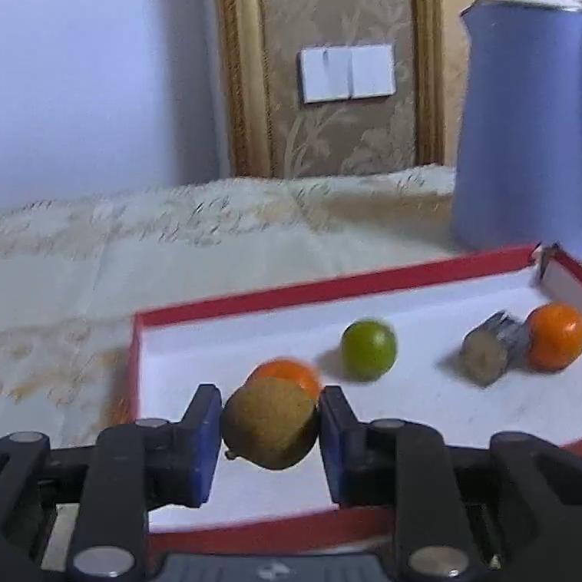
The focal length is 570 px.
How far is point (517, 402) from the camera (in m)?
0.31
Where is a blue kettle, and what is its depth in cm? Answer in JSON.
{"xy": [534, 176], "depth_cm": 43.8}
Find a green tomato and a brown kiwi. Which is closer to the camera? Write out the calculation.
Green tomato: at (367, 346), depth ≈ 33.0 cm
Brown kiwi: at (269, 418), depth ≈ 12.7 cm
Comparison: 12.7 < 33.0
Answer: brown kiwi
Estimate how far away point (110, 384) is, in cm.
35.3
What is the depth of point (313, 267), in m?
0.49
